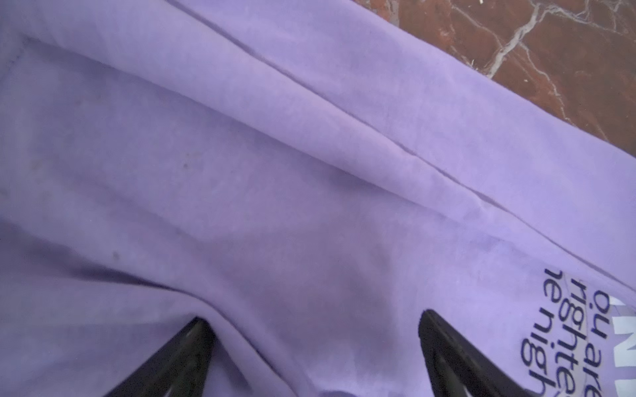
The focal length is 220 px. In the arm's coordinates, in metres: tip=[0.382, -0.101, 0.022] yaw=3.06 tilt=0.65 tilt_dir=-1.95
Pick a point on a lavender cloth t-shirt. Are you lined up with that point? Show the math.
Lavender cloth t-shirt: pixel (263, 170)
Going straight down, the gripper lands at: (310, 317)
Error right in the image ≈ -0.023 m
Error up in the image ≈ 0.065 m
Image right, in the arm's axes = (cos(yaw), sin(yaw)) = (cos(3.06), sin(3.06)) = (-0.997, 0.082)
Image up, in the arm's axes = (-sin(yaw), cos(yaw)) = (-0.082, -0.997)
Move = error right × image right + error up × image up = -0.023 × (-0.997, 0.082) + 0.065 × (-0.082, -0.997) = (0.018, -0.067) m
Goal = tip + move = (0.382, -0.101) + (0.018, -0.067) = (0.400, -0.168) m
Length of the move = √(0.018² + (-0.067)²) = 0.069 m
Lined up (within 0.02 m)? 0.069 ≥ 0.02, so no
